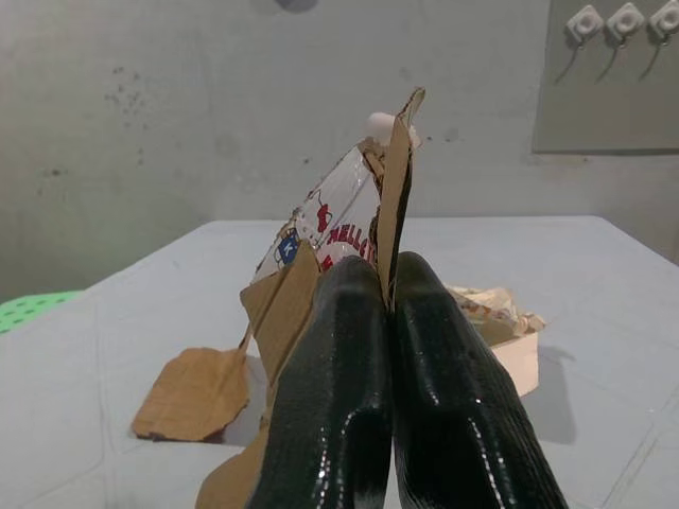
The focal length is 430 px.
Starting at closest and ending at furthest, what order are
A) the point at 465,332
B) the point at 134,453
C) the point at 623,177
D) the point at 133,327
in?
the point at 465,332, the point at 134,453, the point at 133,327, the point at 623,177

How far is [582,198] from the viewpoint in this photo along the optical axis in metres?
0.86

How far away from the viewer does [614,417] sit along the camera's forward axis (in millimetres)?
305

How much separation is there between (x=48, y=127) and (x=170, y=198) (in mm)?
306

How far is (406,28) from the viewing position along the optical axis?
84.0 centimetres

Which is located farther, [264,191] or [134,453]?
[264,191]

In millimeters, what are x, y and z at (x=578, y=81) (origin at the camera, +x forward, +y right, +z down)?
(770, 428, -298)

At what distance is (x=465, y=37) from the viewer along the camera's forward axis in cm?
81.4

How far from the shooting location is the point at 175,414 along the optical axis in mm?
316

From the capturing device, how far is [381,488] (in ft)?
0.20

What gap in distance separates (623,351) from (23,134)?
3.798ft

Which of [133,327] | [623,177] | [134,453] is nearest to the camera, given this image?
[134,453]

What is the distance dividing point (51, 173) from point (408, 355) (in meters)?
1.13

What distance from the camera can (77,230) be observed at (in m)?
1.00

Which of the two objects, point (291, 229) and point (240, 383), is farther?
point (240, 383)

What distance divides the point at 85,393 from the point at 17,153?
0.87 metres

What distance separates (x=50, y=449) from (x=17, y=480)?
2.5cm

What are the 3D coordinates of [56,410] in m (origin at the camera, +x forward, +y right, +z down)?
(0.334, -0.219, 0.127)

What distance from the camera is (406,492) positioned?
0.216ft

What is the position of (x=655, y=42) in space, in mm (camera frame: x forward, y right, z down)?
(716, 522, -339)

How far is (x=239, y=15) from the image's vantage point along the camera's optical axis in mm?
847

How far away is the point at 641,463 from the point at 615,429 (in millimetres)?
28

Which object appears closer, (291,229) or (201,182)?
(291,229)
